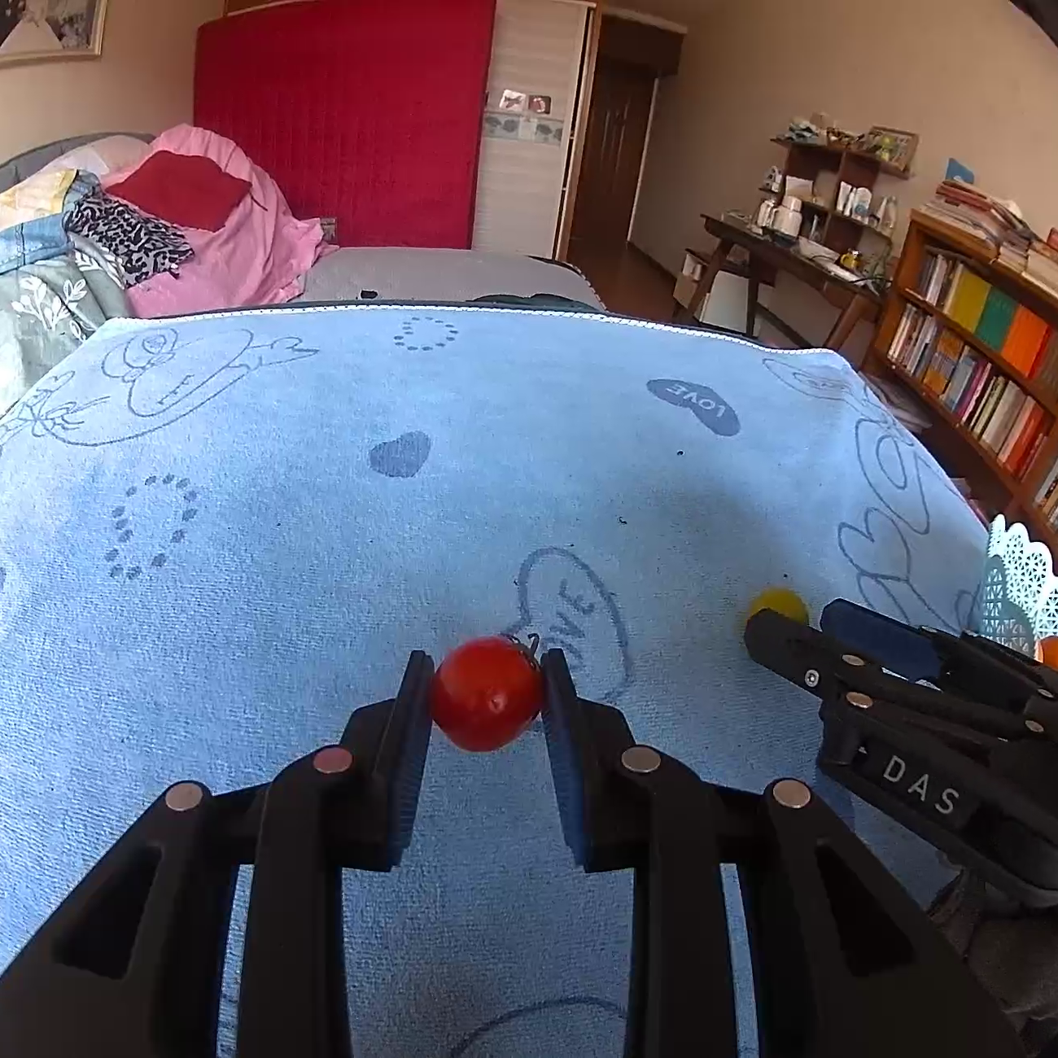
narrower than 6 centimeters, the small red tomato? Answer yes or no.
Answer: Yes
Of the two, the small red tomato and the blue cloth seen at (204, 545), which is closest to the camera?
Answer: small red tomato
